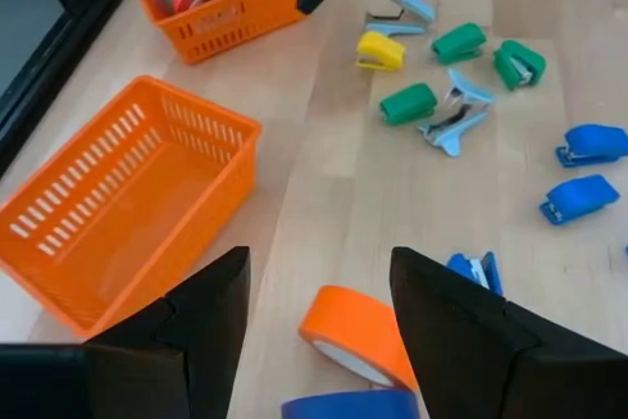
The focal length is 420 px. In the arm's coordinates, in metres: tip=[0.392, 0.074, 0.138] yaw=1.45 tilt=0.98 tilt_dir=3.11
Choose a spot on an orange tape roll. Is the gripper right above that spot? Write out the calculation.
Orange tape roll: at (354, 335)
Going straight down, the gripper lands at: (335, 380)
Offset right in the picture ≈ 0.010 m
Offset up in the picture ≈ 0.006 m
Picture right, in the arm's axes = (cos(yaw), sin(yaw)) = (cos(1.45), sin(1.45)) = (0.121, 0.993)
Picture up, in the arm's axes = (-sin(yaw), cos(yaw)) = (-0.993, 0.121)
Move = offset right × picture right + offset up × picture up = 0.010 × (0.121, 0.993) + 0.006 × (-0.993, 0.121) = (-0.005, 0.011) m
Goal = tip + move = (0.392, 0.074) + (-0.005, 0.011) = (0.387, 0.085) m
Distance to move = √((-0.005)² + 0.011²) = 0.012 m
Lined up (within 0.02 m)? 0.012 < 0.02, so yes
